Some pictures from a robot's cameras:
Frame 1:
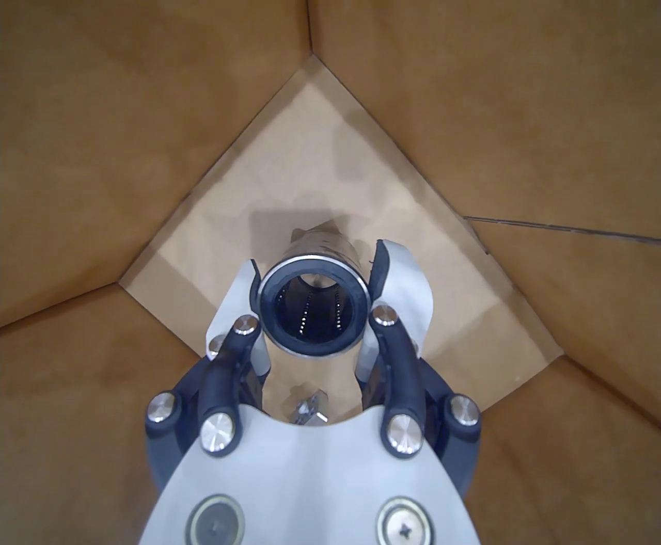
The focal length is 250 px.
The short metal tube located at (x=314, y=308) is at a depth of 13.2 cm.
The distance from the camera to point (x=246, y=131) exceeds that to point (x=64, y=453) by 5.7 cm.
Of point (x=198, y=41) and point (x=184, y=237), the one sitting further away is point (x=184, y=237).
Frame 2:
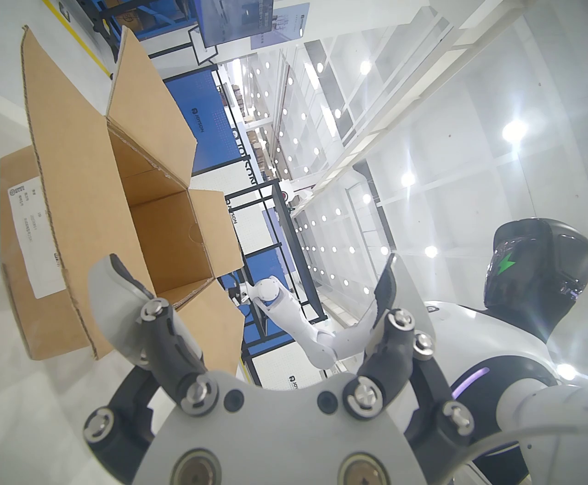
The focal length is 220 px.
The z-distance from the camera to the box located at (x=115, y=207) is 19.0 cm.
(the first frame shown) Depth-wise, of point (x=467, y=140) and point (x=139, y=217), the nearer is point (x=467, y=140).
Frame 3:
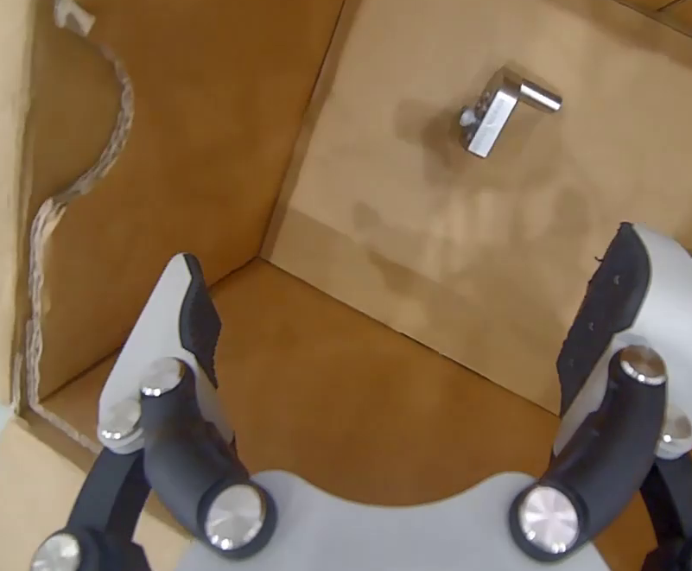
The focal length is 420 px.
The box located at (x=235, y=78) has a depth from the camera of 16.0 cm.
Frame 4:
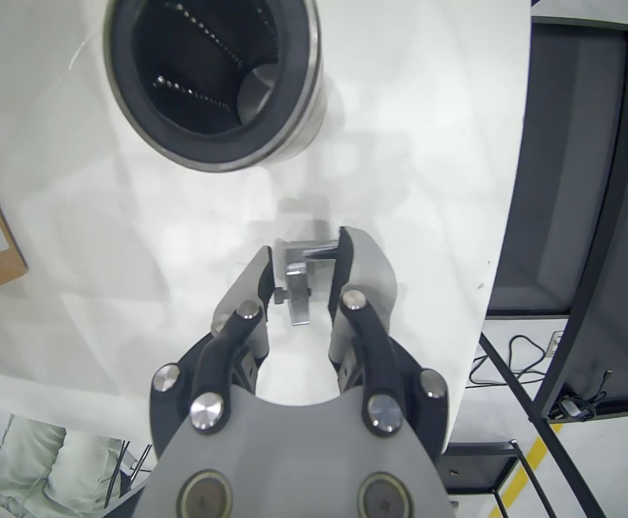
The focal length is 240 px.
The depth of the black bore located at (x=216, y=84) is 8.6 cm.
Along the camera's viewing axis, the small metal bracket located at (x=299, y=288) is 11.3 cm out.
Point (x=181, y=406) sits 6.2 cm from the camera.
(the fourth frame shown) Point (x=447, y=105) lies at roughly 10.0 cm from the camera.
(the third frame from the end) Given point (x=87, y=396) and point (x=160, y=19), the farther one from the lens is point (x=160, y=19).
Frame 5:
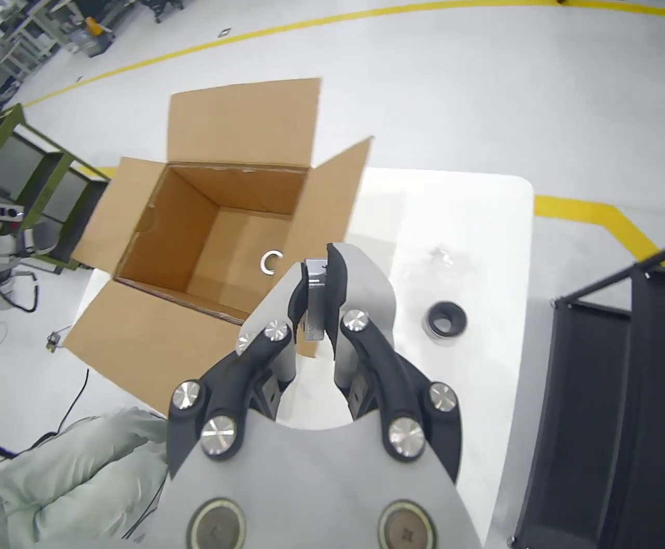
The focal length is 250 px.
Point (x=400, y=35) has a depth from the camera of 149.0 cm.
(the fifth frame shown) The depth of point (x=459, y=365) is 36.3 cm.
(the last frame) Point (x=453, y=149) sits 113.7 cm from the camera.
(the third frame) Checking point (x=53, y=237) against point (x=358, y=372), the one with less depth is point (x=53, y=237).
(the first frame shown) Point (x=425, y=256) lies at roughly 17.1 cm from the camera.
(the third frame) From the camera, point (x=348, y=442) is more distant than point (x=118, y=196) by 5.4 cm.
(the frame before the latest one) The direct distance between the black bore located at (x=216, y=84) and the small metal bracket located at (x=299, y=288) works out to 9.1 cm.
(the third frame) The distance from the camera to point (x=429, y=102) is 20.4 cm.
